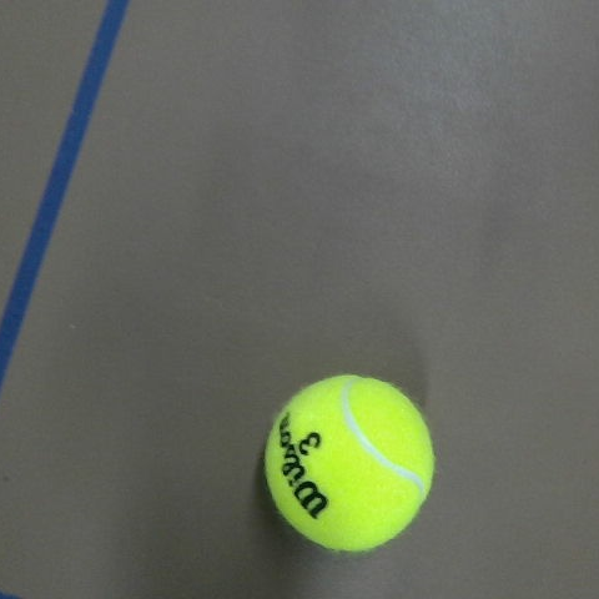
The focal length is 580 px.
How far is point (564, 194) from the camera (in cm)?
25.4
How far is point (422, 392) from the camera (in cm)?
25.3
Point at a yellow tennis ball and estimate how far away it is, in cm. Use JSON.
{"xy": [350, 456], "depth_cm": 19.7}
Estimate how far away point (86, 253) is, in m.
0.252
